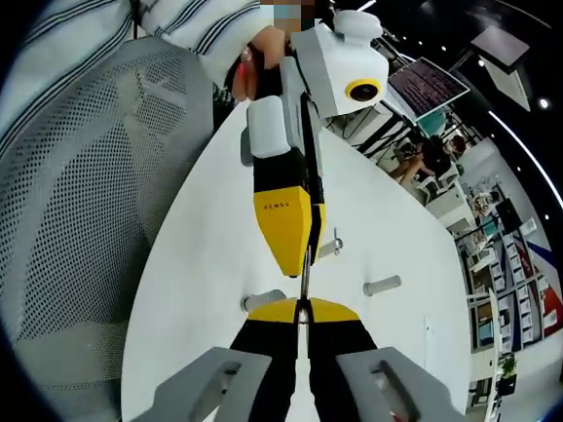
depth of the surface at (401, 143)
[meters] Round it. Digits only.

1.97

Is the surface at (261, 151) nearer than 0.2 metres to the camera or not? Answer yes or no.

yes

What's the length of the vector from the surface at (344, 272) to the surface at (384, 113) (meters)? Round it. Digits only.

1.97

